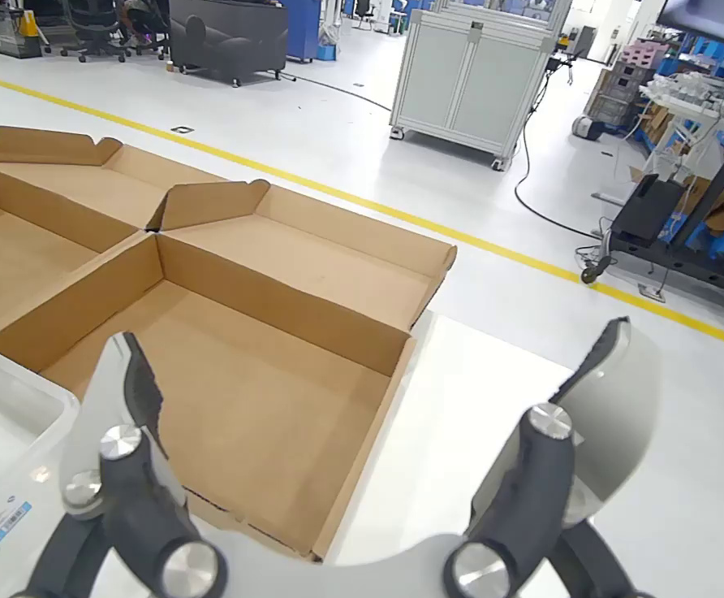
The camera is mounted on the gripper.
Give the 3D distance separating the point at (x=639, y=105) and the point at (x=691, y=354). I need it in m. 2.84
Give an estimate of the distance between the point at (x=486, y=258) and the point at (x=239, y=20). I need it in m. 2.64
Say which is more distant from the camera: the point at (x=11, y=176) or the point at (x=691, y=354). point at (x=691, y=354)
